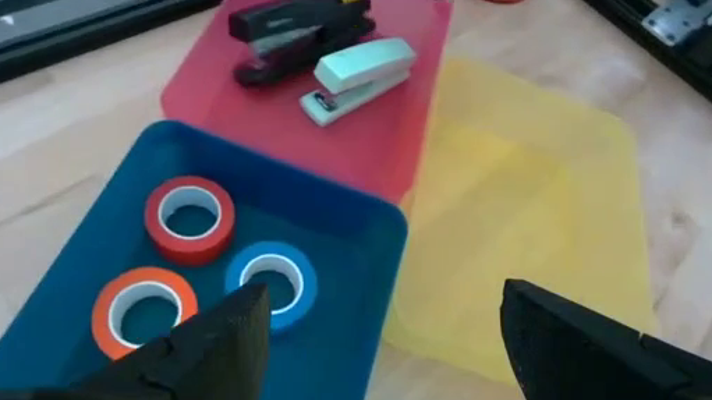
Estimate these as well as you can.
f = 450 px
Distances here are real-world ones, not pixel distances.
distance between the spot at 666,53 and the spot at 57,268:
71.3cm
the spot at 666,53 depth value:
60.4cm
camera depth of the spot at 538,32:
57.4cm
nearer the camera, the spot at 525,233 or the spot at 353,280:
The spot at 353,280
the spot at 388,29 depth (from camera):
48.2cm
